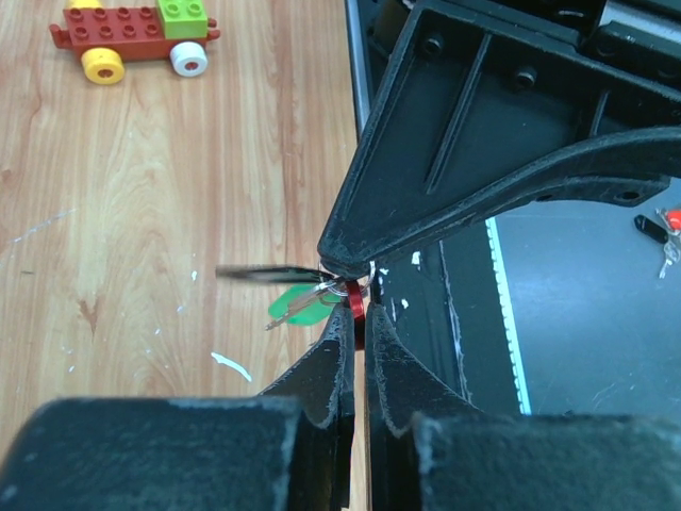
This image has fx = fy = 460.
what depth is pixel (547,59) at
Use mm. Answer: 126
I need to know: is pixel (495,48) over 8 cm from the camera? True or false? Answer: True
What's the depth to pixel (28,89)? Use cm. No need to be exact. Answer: 35
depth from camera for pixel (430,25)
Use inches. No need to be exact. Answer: 5
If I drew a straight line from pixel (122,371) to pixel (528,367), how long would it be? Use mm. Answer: 326
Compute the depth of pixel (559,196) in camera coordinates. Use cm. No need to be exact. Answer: 15
